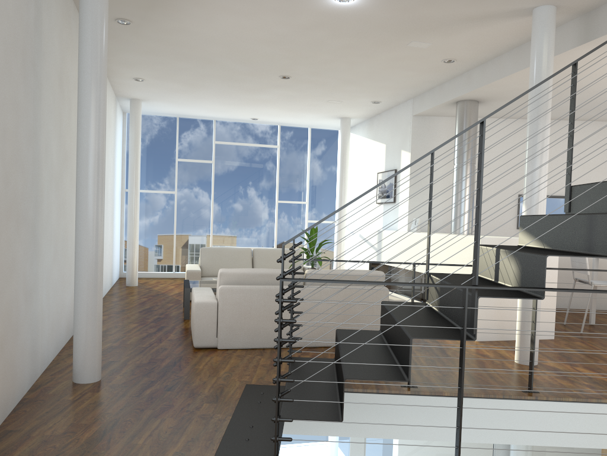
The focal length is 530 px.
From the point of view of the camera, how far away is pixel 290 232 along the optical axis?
27.6 ft

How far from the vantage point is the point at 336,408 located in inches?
84.5

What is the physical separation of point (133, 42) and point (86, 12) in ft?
6.02

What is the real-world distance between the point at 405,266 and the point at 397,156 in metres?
1.65

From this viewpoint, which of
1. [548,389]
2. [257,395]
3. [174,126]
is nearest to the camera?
[257,395]

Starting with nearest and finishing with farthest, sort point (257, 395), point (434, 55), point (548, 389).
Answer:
point (257, 395) < point (548, 389) < point (434, 55)

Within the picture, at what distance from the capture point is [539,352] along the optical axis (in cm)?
396

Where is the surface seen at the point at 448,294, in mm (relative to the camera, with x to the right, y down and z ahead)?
(666, 243, 2416)

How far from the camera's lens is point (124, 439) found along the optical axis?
2.17 metres

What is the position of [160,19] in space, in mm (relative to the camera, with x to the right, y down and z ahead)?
(-1080, -1676, 3965)

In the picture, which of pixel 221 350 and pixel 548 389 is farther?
pixel 221 350

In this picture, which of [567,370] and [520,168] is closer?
[567,370]

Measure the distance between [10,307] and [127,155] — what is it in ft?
18.7

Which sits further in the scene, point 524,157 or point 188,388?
point 524,157

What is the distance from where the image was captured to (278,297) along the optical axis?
6.44 ft

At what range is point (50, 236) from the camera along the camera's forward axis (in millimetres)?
3134

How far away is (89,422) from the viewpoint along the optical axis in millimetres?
2333

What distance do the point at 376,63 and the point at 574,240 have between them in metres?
3.12

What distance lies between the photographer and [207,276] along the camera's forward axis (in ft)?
20.5

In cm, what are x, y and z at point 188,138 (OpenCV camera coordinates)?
(-174, -155, 793)

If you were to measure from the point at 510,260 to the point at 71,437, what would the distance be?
2015 mm

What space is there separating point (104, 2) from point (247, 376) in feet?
7.28

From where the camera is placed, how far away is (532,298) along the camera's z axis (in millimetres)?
1976
